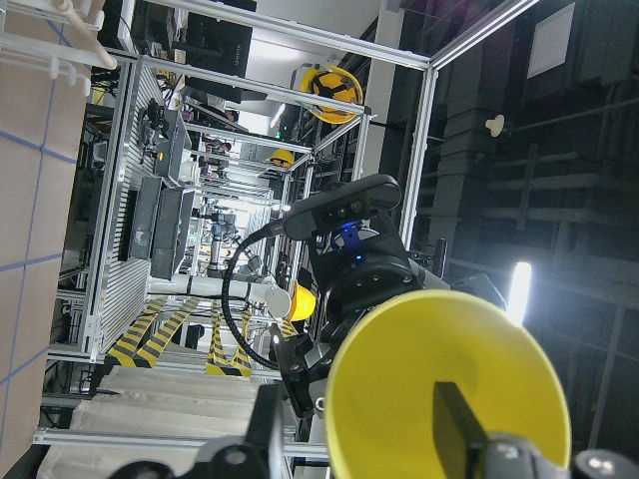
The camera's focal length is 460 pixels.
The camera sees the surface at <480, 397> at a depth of 7 in.
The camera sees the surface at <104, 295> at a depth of 70 in.
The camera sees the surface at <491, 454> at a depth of 4 in.
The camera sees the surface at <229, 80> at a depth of 69 in.
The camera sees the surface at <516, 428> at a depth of 7 in.
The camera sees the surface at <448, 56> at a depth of 49 in.
